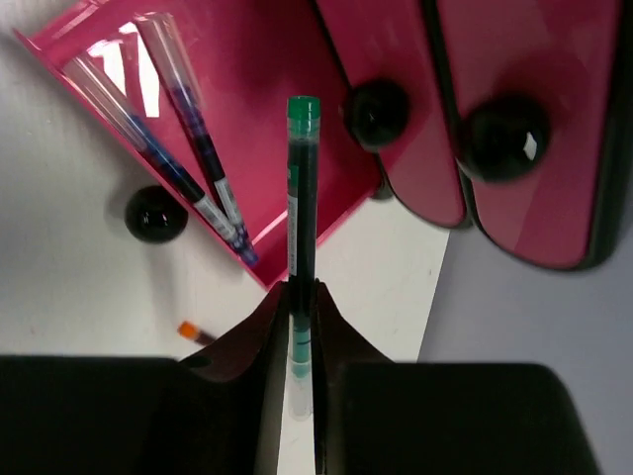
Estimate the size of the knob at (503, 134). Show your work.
Physical span ≈ 2.7 cm
Endpoints: (503, 97), (503, 181)
Span in pixels = 181 - 97 = 84 px
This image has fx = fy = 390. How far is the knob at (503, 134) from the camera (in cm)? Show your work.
Depth = focal length * physical span / span in pixels = 390 * 2.7 / 84 = 12.5 cm
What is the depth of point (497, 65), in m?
0.122
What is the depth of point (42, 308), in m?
0.198
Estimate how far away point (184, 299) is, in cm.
25.3
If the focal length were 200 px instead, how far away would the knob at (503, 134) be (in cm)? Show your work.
Depth = focal length * physical span / span in pixels = 200 * 2.7 / 84 = 6.4 cm
